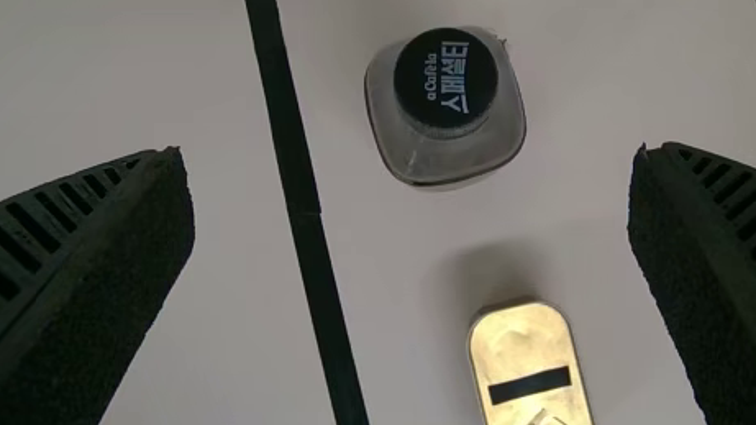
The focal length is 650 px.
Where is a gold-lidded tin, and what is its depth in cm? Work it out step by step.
Location: (523, 353)
Edges: (484, 418), (584, 393)
Span in pixels = √((584 - 484)² + (418 - 393)²) = 103 px
Real span ≈ 5.3 cm
Distance from the camera = focal length · real span / span in pixels = 650 · 5.3 / 103 = 33.4 cm
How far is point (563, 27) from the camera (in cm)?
41.2
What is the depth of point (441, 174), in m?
0.274
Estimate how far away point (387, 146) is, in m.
0.273
